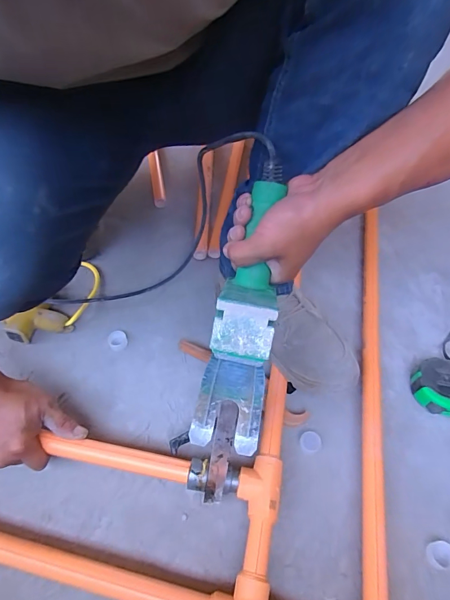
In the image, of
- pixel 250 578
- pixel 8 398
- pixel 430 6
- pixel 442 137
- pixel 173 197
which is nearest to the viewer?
pixel 430 6

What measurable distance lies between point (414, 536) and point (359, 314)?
324mm

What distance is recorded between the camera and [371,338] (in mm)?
574

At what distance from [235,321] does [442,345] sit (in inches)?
18.40

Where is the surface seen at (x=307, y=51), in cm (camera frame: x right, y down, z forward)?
(6.6, -20.2, 30.2)

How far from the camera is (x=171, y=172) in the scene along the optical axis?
33.08 inches

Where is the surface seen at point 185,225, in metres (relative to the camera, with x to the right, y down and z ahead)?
(-0.080, -0.152, 0.760)

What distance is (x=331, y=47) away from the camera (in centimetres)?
29.1

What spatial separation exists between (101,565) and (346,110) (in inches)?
19.92

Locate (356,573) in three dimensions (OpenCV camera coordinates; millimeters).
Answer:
(149, 310, 423)

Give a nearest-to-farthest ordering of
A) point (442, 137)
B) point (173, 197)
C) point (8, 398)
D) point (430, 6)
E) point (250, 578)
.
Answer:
point (430, 6) → point (442, 137) → point (250, 578) → point (8, 398) → point (173, 197)

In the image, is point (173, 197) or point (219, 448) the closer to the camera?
point (219, 448)

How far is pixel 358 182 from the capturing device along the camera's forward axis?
1.054 feet

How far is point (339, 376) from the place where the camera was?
1.557ft

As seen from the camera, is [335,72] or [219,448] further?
[219,448]

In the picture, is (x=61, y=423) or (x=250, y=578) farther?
(x=61, y=423)

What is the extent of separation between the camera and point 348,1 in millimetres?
266

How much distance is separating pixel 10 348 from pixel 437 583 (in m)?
0.64

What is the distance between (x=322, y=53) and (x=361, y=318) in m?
0.44

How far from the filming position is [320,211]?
324 millimetres

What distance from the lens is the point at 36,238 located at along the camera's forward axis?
31.7cm

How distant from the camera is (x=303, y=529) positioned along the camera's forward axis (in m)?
0.45

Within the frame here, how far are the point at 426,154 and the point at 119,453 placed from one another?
17.59 inches
